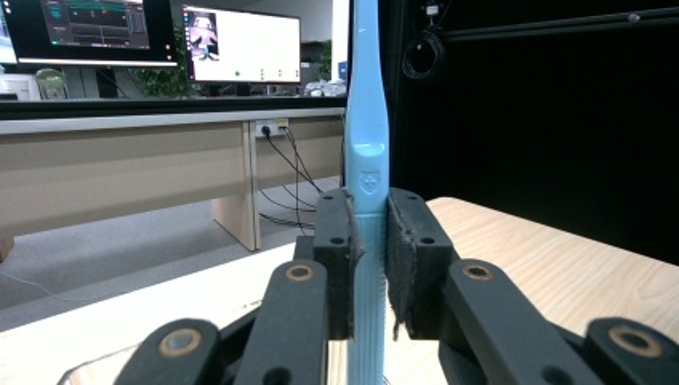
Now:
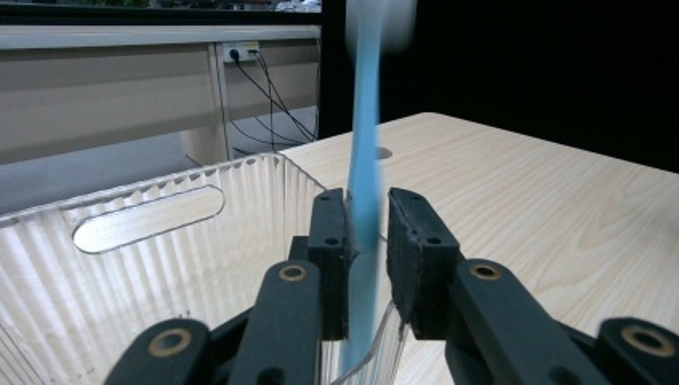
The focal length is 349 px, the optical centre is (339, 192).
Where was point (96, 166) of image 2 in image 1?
[131, 228]
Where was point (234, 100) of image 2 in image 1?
[263, 170]
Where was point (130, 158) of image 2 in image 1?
[162, 220]
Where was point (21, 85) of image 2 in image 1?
[79, 160]
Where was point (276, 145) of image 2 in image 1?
[299, 210]
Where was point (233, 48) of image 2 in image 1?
[264, 125]
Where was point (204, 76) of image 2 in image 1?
[237, 149]
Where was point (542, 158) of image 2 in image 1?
[557, 250]
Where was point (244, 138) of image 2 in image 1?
[270, 204]
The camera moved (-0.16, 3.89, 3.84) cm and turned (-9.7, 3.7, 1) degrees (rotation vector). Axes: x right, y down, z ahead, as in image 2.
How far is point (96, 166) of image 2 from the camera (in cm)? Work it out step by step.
Same point in image 1: (131, 228)
Lens distortion: small
Without the rotation = (131, 228) rotated by (9.7, -3.7, -1) degrees = (100, 173)
Disparity in y = 173 - 166 = 7 px, too small to triangulate
Depth ≈ 188.0 cm
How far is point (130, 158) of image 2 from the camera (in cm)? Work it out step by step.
Same point in image 1: (162, 220)
Lens distortion: small
Without the rotation = (162, 220) rotated by (9.7, -3.7, -1) degrees = (133, 164)
Disparity in y = 164 - 158 = 6 px, too small to triangulate
Depth ≈ 197.8 cm
